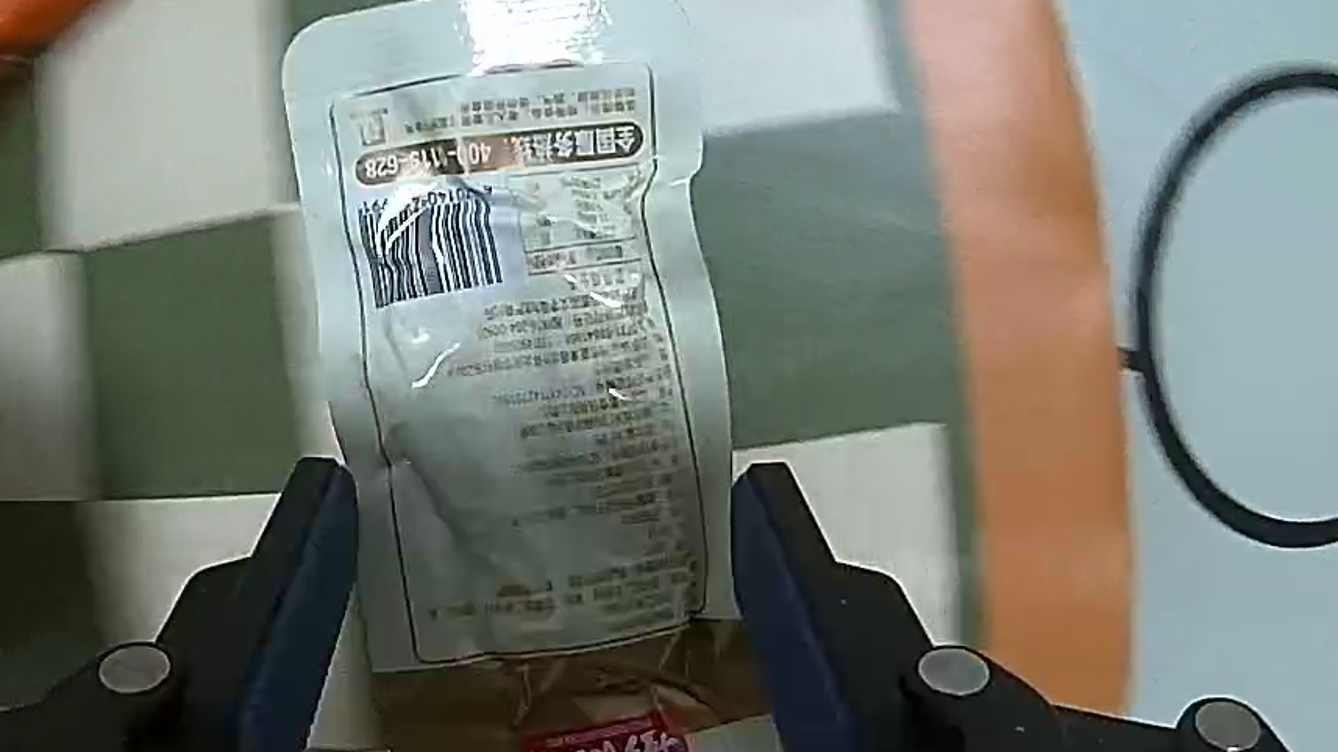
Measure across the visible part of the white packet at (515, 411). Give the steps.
Physical size ≈ 5.4 cm
Edge pixels: (338, 436), (725, 382)
Size in pixels = sqrt((725 - 338)^2 + (436 - 382)^2) = 391 px
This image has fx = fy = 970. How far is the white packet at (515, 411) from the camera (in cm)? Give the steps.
Distance = focal length * physical size / size in pixels = 970 * 5.4 / 391 = 13.4 cm
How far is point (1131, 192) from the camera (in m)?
0.208
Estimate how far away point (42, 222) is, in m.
0.272
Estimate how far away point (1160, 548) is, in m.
0.200
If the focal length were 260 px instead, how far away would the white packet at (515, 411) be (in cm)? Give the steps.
Distance = focal length * physical size / size in pixels = 260 * 5.4 / 391 = 3.6 cm
